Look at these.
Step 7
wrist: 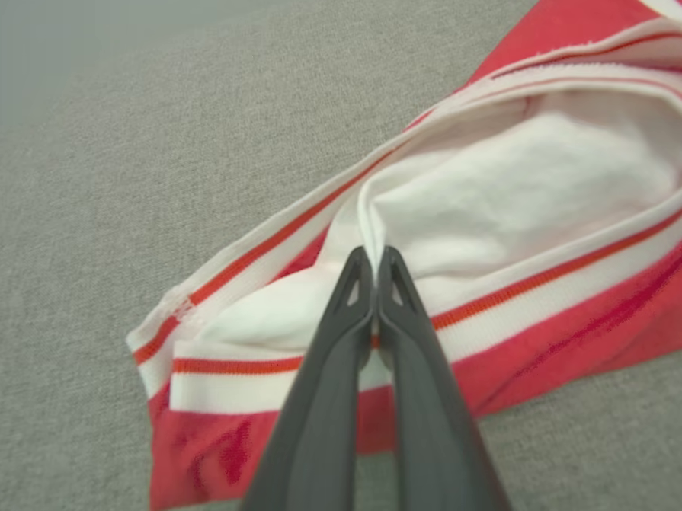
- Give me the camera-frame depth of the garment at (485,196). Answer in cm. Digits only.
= 10.0
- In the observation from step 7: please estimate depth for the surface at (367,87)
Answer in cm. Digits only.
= 18.0
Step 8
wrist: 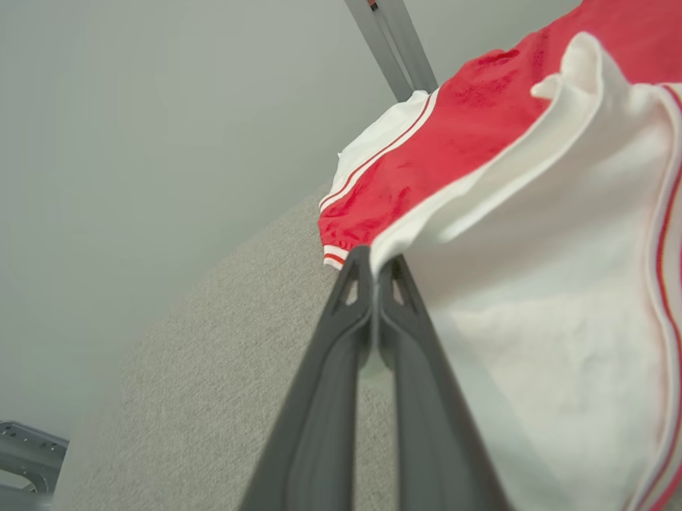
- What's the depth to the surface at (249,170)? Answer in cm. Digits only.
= 63.3
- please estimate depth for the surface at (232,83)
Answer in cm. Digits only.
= 55.4
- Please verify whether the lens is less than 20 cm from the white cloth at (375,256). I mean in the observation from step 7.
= Yes
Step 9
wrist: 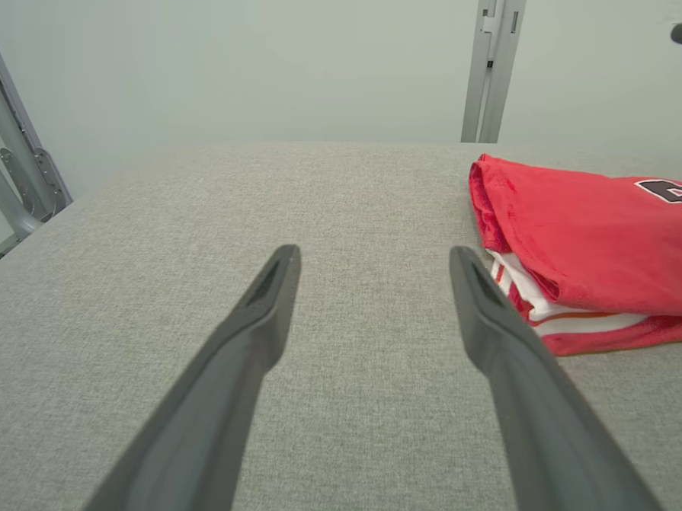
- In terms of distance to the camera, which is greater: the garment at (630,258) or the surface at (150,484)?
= garment at (630,258)
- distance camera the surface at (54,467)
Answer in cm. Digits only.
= 19.5
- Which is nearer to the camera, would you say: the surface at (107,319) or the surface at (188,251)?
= surface at (107,319)
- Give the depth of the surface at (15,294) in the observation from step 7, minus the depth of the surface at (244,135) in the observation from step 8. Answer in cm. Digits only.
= -43.1
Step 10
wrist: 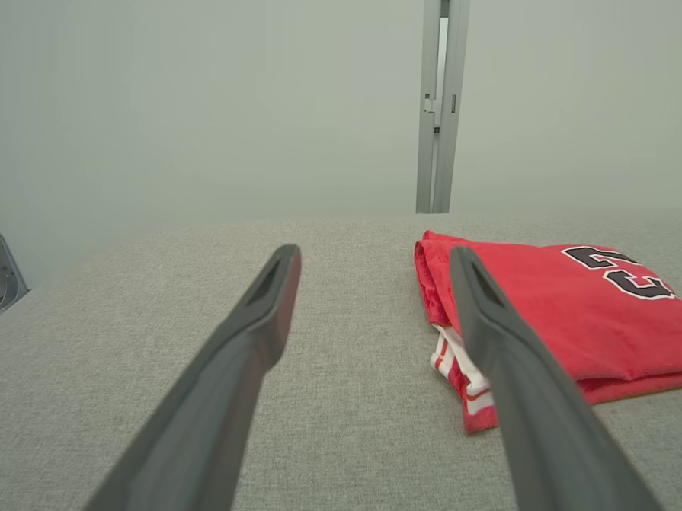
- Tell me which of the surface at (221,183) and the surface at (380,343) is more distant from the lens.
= surface at (221,183)
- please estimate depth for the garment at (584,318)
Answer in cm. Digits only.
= 25.9
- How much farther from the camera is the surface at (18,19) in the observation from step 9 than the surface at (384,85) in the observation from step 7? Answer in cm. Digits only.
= 54.5
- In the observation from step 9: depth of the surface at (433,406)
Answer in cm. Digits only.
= 20.2
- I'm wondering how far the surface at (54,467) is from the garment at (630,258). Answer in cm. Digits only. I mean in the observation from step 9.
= 34.6
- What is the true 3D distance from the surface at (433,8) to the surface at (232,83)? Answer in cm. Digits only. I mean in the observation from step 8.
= 33.6
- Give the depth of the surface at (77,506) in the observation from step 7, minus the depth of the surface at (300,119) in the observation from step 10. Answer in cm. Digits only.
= -64.4
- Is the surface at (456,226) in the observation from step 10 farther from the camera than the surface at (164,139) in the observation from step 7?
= Yes
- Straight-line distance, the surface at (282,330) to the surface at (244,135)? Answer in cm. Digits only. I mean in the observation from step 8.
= 44.4
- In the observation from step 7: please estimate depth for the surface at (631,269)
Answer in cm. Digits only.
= 9.2
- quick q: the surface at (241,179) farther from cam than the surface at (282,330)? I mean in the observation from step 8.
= Yes
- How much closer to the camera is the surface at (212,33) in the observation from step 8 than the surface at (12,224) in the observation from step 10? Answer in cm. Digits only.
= 37.1
